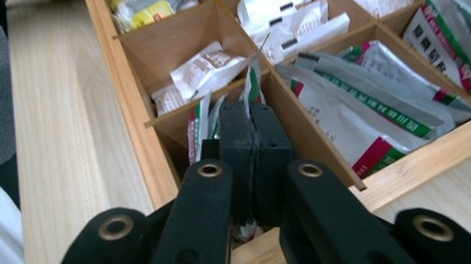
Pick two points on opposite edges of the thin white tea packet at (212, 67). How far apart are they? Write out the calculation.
True size ≈ 4.1 cm
Opposite edges: (181, 91), (231, 54)
Size in pixels = sqrt((231 - 181)^2 + (91 - 54)^2) = 62 px
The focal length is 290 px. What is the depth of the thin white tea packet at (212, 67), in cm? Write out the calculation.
Distance from the camera = focal length * true size / size in pixels = 290 * 4.1 / 62 = 19.2 cm
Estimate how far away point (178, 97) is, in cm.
19.5
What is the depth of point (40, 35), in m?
0.30
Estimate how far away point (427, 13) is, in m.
0.16
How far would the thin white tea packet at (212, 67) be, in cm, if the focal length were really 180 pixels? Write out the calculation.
Distance from the camera = focal length * true size / size in pixels = 180 * 4.1 / 62 = 11.9 cm
